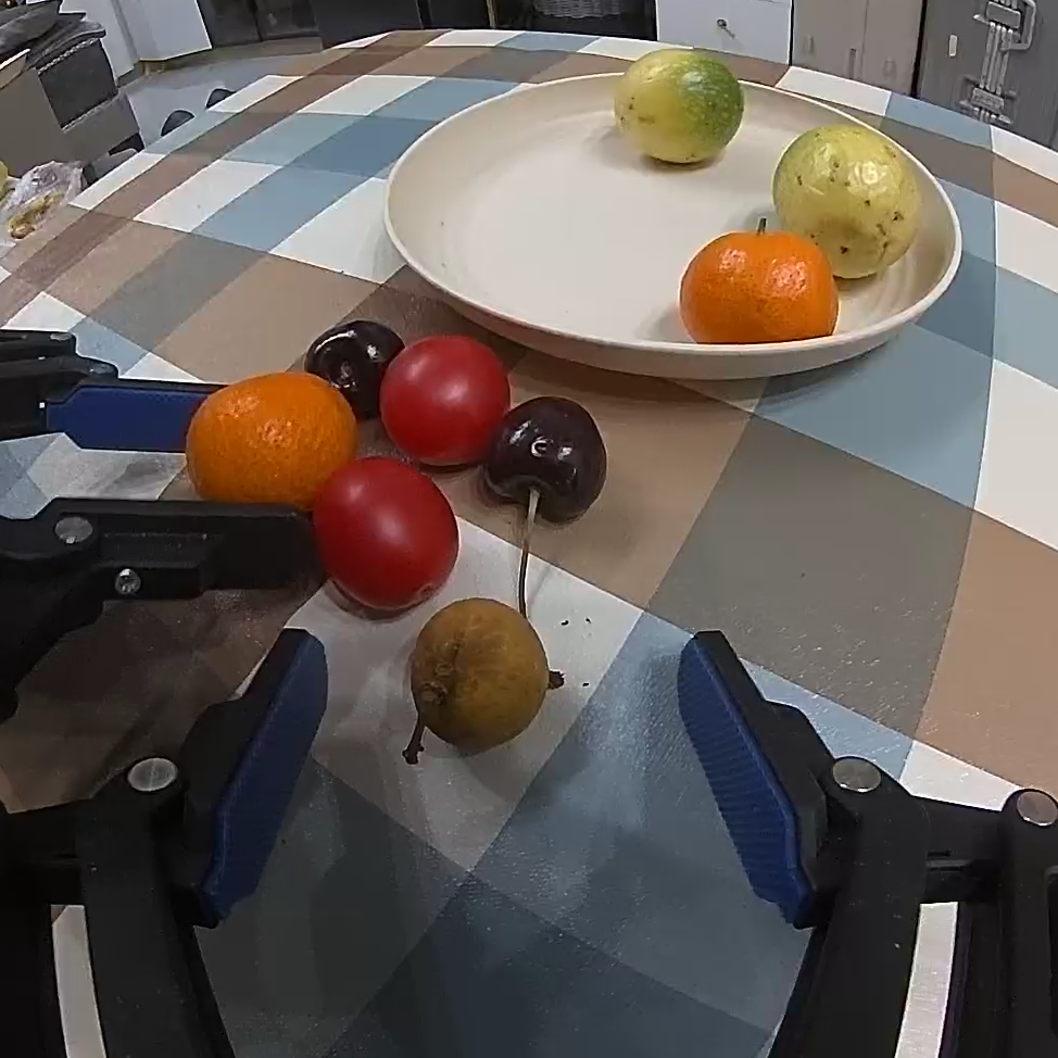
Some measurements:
If the small orange at 272,436 and the small brown fruit at 477,670 swapped places, on which side of the small brown fruit at 477,670 would the small orange at 272,436 then be in the image, right or left?
Answer: Right
Cutting away the image from the top down, is the dark cherry at 550,445 gone before the small brown fruit at 477,670?
Answer: Yes
If the arms must not cross, with one working from the image's left and the other from its right, which object goes to the right arm, the small brown fruit at 477,670 or the small orange at 272,436?
Answer: The small brown fruit
If this photo were flipped upside down, would the small orange at 272,436 appear above the small brown fruit at 477,670?
Answer: No
